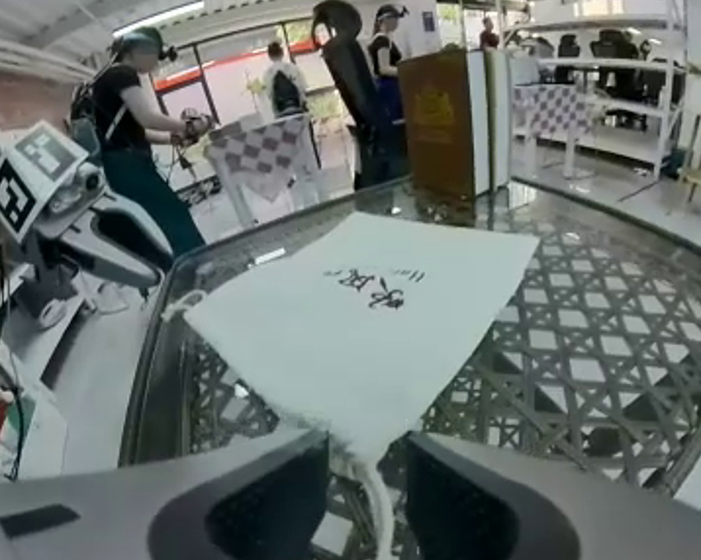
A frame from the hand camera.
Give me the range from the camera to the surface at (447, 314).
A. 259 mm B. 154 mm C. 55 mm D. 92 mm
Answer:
A.
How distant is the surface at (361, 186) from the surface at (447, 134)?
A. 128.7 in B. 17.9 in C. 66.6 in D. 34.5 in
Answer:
D.
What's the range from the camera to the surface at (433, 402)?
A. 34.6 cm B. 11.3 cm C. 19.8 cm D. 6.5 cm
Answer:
C.
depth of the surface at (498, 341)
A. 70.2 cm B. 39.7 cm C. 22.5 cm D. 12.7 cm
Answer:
C.
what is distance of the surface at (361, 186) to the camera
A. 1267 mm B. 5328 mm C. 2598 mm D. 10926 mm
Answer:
A.
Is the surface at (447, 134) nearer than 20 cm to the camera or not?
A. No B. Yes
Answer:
A.
